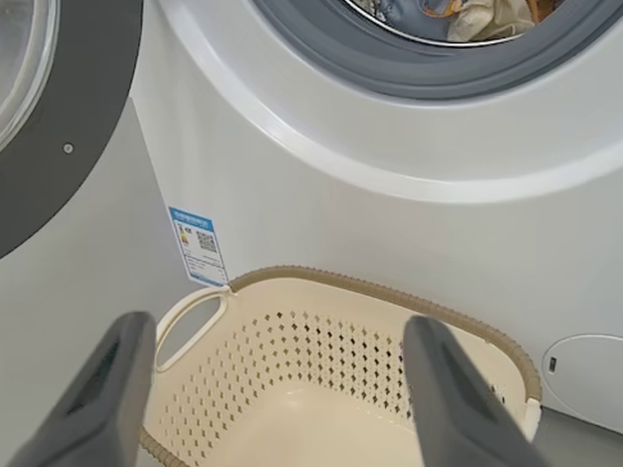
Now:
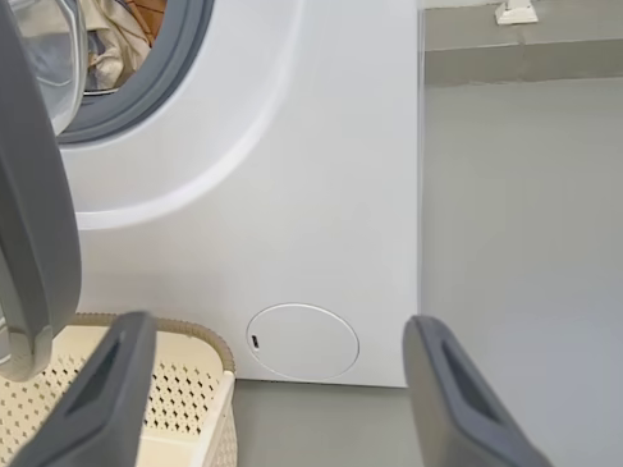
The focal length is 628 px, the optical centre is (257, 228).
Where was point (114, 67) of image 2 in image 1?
[480, 18]
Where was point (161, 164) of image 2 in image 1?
[514, 142]
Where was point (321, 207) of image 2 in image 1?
out of view
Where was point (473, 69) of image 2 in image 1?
out of view
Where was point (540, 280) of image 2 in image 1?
out of view
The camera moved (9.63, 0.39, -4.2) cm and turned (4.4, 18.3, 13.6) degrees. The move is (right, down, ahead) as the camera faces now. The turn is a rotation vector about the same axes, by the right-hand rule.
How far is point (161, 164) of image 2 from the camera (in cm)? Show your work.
Same point in image 1: (514, 142)
Lens distortion: small
Without the rotation = (514, 142) rotated by (-4.4, -18.3, -13.6) degrees = (282, 164)
Shift in x = 282 − 161 = 121 px
Pixels from centre = 282 − 257 = 25 px
Depth = (focal length × move right − pixels from centre × move ahead) ÷ shift = (628 × 9.63 − 25 × (-4.2)) ÷ 121 = (6047.64 − (-105)) ÷ 121 = 6152.64 ÷ 121 = 50.8 cm
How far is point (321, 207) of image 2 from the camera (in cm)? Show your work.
Same point in image 1: out of view, so can't triangulate
Depth by eye ≈ 48.1 cm
